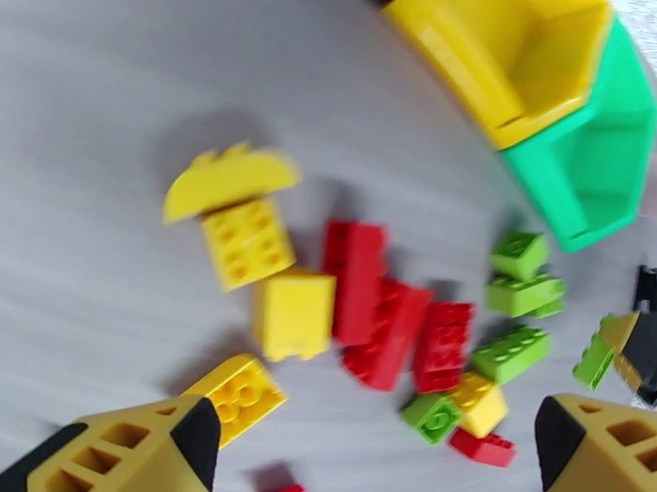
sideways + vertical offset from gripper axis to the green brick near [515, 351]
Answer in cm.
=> Go 11.5 cm right and 12.2 cm down.
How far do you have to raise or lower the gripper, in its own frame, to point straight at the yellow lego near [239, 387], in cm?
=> The gripper should go 6.8 cm down.
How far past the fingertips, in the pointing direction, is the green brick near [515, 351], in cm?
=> 15.0 cm or so.
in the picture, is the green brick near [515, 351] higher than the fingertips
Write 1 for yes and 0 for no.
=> 1.
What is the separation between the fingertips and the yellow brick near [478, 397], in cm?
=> That's about 20.5 cm.
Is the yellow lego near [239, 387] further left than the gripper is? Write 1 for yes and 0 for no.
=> 1
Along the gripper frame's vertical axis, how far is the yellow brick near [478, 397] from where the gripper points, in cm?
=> The gripper should go 14.1 cm down.
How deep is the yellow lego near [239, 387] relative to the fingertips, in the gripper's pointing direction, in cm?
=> Roughly 7.1 cm.
